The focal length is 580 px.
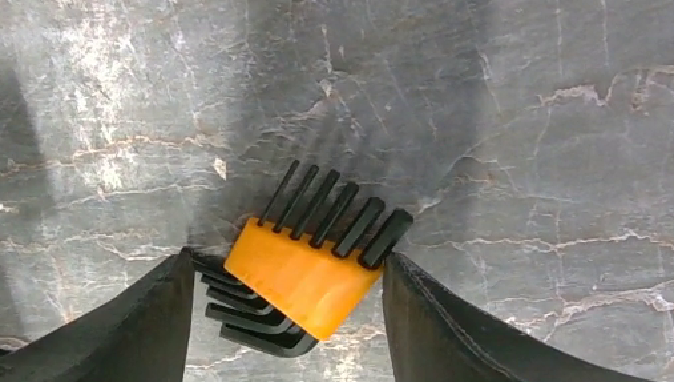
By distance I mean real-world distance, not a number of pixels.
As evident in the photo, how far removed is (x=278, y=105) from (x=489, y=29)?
0.050 metres

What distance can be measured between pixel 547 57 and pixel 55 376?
11.7 cm

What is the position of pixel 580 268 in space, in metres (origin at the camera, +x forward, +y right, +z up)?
(0.159, 0.065, -0.021)

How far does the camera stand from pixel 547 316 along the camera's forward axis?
166 mm

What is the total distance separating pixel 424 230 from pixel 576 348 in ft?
0.202

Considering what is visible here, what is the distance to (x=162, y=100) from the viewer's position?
13.4 centimetres

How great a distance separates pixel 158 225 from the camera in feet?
0.487

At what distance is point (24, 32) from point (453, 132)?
102 mm

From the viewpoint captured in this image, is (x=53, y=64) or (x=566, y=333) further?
(x=566, y=333)

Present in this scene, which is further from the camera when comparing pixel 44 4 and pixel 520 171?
pixel 520 171

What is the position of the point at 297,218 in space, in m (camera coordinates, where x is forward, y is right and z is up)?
(0.148, -0.011, -0.007)

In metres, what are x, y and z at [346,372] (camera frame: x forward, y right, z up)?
(0.173, 0.003, -0.055)

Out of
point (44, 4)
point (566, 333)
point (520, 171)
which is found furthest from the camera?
point (566, 333)

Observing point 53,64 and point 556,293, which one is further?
point 556,293

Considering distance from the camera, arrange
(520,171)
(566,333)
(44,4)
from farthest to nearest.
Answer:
(566,333) > (520,171) > (44,4)

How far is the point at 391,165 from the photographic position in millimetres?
144

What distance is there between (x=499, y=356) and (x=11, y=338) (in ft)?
0.480

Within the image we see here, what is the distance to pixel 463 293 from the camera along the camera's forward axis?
16.2 cm

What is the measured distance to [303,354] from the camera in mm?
170

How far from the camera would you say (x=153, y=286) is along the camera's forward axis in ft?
0.373

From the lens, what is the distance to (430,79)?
0.442ft

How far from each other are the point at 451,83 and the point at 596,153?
4.1cm

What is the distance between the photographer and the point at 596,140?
0.143 meters
